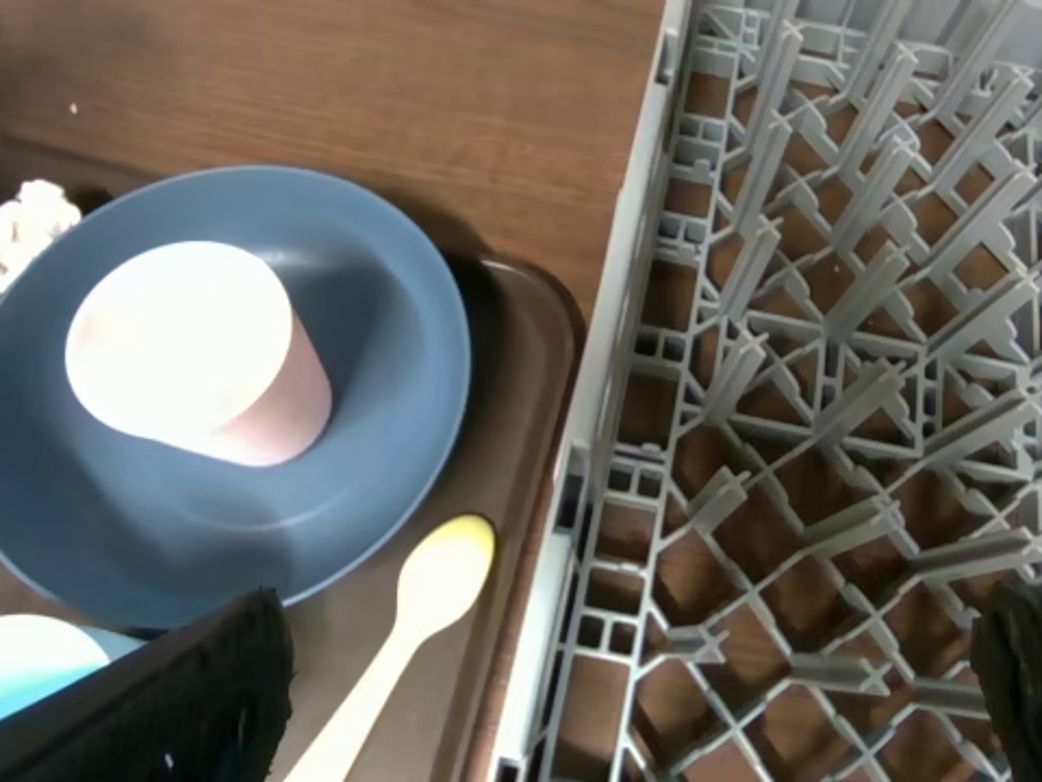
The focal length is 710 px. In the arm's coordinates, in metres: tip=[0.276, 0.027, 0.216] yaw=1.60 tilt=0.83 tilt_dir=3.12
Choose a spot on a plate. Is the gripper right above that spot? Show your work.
Plate: pixel (142, 528)
Going straight down, the gripper lands at: (592, 671)
Offset right in the image ≈ -0.196 m
Offset up in the image ≈ 0.055 m
Image right, in the arm's axes = (cos(yaw), sin(yaw)) = (cos(1.60), sin(1.60)) = (-0.029, 1.000)
Image up, in the arm's axes = (-sin(yaw), cos(yaw)) = (-1.000, -0.029)
Move = offset right × image right + offset up × image up = -0.196 × (-0.029, 1.000) + 0.055 × (-1.000, -0.029) = (-0.049, -0.198) m
Goal = tip + move = (0.276, 0.027) + (-0.049, -0.198) = (0.227, -0.171) m
Length of the move = √((-0.049)² + (-0.198)²) = 0.204 m
Lined up (within 0.02 m)? 0.204 ≥ 0.02, so no
